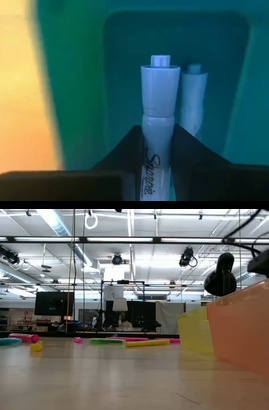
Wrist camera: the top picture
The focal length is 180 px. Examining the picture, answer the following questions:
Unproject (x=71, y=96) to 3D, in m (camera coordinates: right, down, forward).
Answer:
(-0.054, -0.004, 0.158)

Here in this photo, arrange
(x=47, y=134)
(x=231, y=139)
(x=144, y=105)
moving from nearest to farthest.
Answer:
1. (x=144, y=105)
2. (x=231, y=139)
3. (x=47, y=134)

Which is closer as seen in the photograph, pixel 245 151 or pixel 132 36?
pixel 132 36

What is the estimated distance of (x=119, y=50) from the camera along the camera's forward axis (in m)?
0.138

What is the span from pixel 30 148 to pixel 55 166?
32 millimetres

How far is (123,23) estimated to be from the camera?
131mm

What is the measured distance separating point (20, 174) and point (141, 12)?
0.122m

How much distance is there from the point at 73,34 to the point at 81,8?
20 mm

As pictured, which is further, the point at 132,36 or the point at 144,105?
the point at 132,36

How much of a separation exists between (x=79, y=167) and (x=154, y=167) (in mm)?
123

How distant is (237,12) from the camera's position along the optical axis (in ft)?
0.389

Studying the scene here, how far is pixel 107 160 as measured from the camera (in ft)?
0.209

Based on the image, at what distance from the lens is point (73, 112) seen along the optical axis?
0.537 feet

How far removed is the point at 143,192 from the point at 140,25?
0.354 feet

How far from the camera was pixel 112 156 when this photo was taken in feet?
0.219

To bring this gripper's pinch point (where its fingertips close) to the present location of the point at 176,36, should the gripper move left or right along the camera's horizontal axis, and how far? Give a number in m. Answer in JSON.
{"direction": "right", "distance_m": 0.019}

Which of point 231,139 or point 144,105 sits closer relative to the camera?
point 144,105

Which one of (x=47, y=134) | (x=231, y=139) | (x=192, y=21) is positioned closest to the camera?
(x=192, y=21)

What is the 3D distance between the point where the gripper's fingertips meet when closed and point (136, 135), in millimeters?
23

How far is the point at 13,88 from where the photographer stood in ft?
0.536

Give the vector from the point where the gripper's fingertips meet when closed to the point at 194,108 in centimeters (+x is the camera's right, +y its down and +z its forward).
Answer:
(3.1, -1.4, 2.0)

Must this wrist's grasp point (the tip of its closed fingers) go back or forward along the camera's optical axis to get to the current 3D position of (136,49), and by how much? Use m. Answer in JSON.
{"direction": "forward", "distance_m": 0.027}

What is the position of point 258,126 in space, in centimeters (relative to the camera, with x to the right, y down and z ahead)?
(10.1, 2.2, 14.6)

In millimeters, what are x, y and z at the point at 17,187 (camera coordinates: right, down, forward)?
(-23, 17, 35)

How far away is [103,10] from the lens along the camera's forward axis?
12.9 centimetres

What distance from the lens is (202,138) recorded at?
15.6 cm

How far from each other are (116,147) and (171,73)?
0.040m
